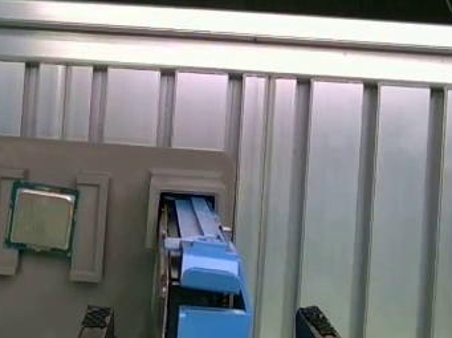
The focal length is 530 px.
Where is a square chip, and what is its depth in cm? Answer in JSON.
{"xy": [41, 223], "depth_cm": 28.1}
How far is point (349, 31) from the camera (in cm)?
30.4
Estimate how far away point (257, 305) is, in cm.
30.0
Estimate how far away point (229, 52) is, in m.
0.30
